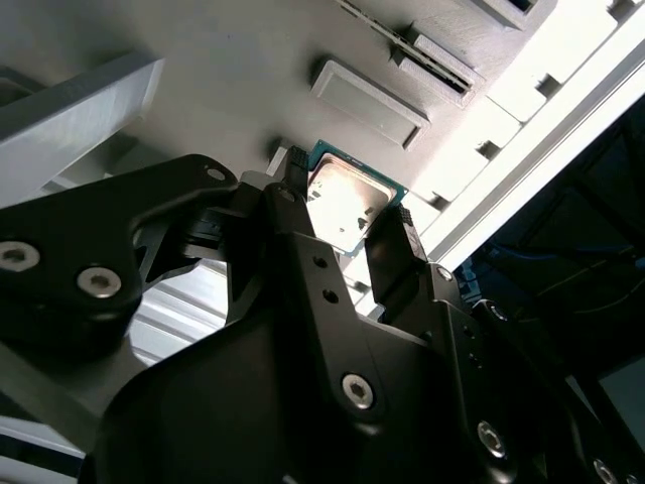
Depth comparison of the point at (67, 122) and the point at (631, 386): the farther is the point at (631, 386).
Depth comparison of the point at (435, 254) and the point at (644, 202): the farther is the point at (644, 202).
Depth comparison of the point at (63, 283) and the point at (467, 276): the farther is the point at (467, 276).
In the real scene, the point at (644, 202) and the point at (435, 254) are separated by 94.8 cm, point to point.
